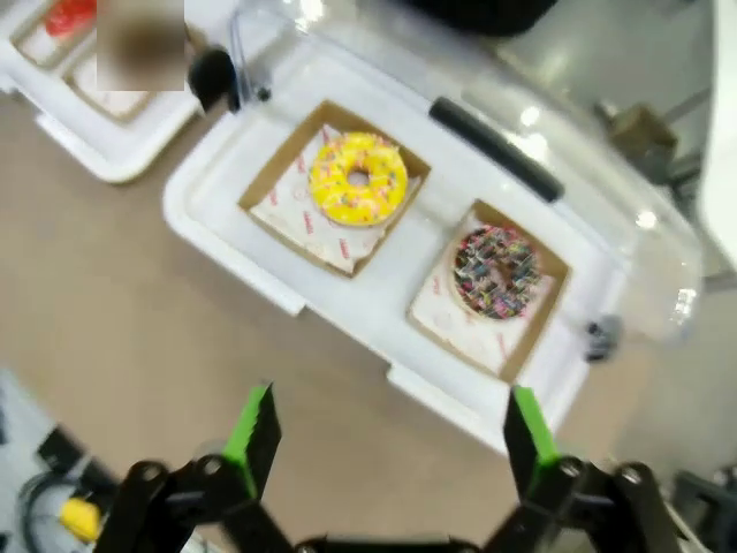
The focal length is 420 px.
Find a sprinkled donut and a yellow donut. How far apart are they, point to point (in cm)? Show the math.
Sprinkled donut: pixel (495, 262), depth ≈ 39.0 cm
Yellow donut: pixel (362, 152), depth ≈ 38.3 cm
Offset across the image ≈ 16.5 cm
Depth offset = 39.0 - 38.3 = 0.7 cm
Distance = √(offset across the image² + depth offset²) = √(16.5² + 0.7²) = 16.5 cm
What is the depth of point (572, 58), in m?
1.712
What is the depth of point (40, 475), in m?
0.423
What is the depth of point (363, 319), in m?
0.398
